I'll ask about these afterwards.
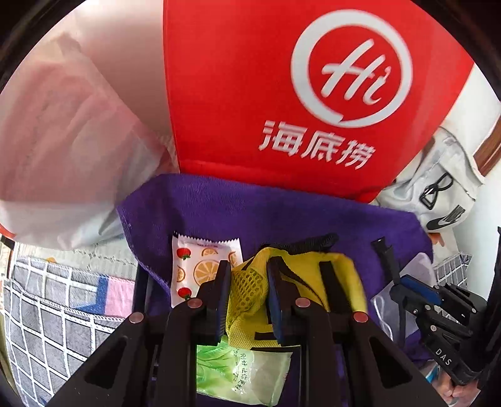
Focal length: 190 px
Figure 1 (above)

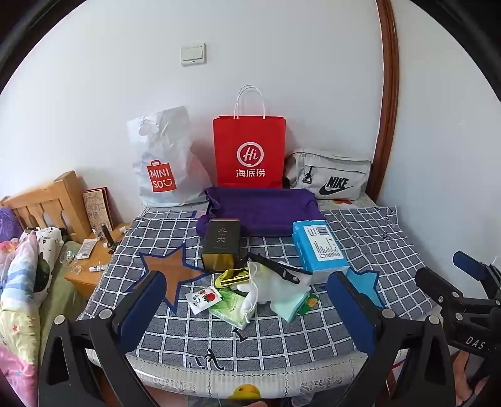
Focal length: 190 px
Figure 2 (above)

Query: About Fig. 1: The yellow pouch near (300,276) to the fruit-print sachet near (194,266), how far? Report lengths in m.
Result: ~0.081 m
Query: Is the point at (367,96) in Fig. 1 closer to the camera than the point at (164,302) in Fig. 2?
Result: yes
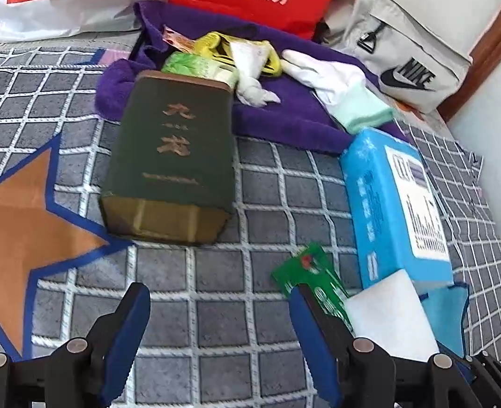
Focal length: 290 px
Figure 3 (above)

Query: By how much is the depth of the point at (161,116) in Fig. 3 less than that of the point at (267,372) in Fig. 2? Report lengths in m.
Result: 0.056 m
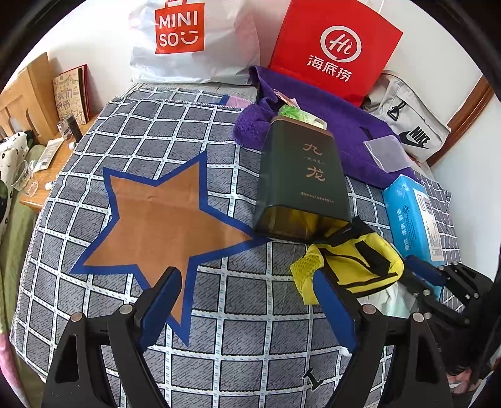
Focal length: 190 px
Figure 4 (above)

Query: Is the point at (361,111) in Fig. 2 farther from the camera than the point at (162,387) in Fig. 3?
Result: yes
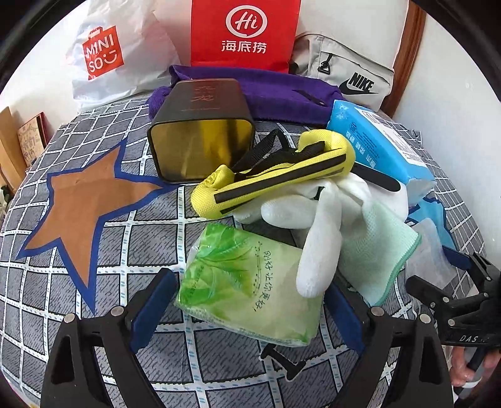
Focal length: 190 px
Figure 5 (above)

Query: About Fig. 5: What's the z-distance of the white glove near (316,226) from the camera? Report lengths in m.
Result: ~0.093 m
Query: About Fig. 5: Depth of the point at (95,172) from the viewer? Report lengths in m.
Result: ~0.156 m
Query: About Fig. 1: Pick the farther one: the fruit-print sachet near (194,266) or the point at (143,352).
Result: the fruit-print sachet near (194,266)
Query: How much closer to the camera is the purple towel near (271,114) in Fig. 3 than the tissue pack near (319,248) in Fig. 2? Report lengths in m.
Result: 0.138 m
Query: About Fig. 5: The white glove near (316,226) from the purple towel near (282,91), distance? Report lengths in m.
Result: ~0.364 m
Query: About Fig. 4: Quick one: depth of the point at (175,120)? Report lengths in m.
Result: ~0.235 m
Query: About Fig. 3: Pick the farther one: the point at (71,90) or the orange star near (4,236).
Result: the point at (71,90)
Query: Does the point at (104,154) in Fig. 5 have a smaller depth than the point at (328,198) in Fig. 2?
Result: yes
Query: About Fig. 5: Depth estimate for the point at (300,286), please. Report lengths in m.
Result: ~0.080 m
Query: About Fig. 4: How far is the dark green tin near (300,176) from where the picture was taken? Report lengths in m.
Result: ~0.153 m
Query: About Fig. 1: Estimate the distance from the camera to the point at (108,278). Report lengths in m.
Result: ~0.138 m
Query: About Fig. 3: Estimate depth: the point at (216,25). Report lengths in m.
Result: ~0.349 m
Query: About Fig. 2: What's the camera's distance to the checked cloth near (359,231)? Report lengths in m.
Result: ~0.526 m
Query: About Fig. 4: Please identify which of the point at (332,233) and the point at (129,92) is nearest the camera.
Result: the point at (332,233)
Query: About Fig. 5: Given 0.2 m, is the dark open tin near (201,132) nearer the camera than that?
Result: yes
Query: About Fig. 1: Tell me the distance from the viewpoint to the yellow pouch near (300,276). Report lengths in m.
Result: ~0.132 m
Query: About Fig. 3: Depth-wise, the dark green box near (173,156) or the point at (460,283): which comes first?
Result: the dark green box near (173,156)
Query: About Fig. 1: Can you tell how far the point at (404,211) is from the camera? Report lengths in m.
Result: ~0.199 m
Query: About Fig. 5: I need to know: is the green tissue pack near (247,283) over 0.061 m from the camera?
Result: yes
